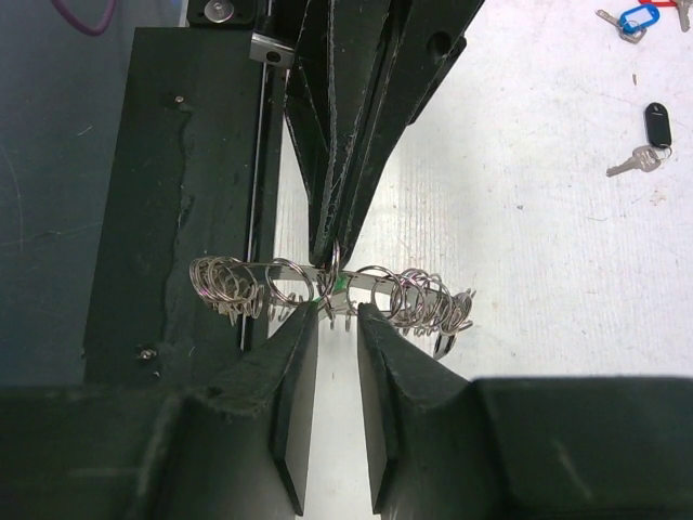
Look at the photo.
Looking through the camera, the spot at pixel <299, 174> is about 0.40 m away.
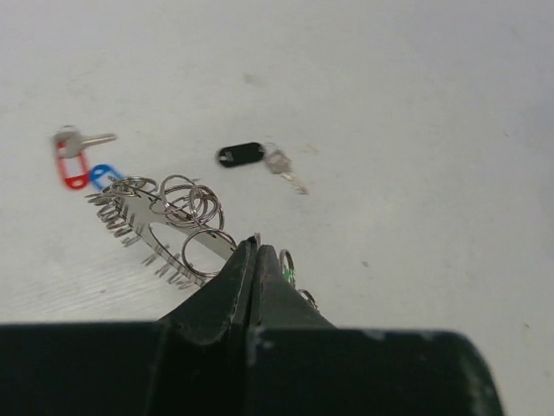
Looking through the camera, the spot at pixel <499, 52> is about 0.51 m away.
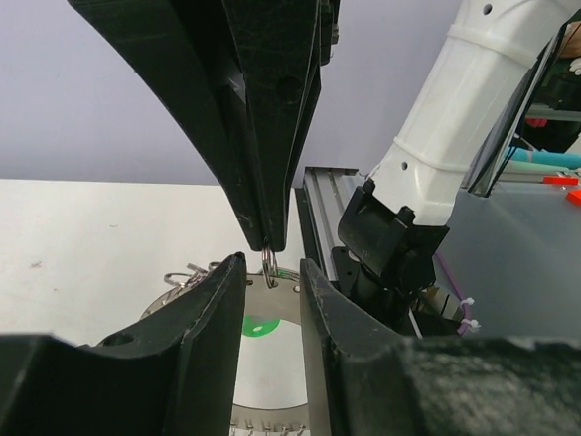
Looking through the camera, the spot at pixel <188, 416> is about 0.07 m away.
